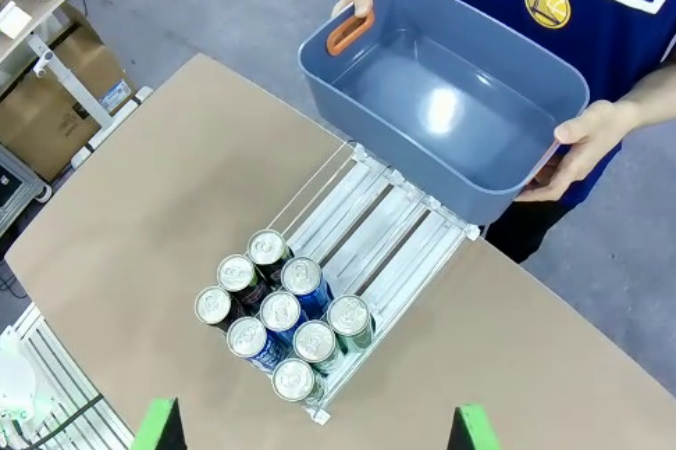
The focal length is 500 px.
The green can seen at (351, 318) is roughly 0.049 m across.
The distance from the camera to the green can seen at (351, 318) is 0.604 m.
The blue-grey bin seen at (458, 102) appears at a camera distance of 0.560 m.
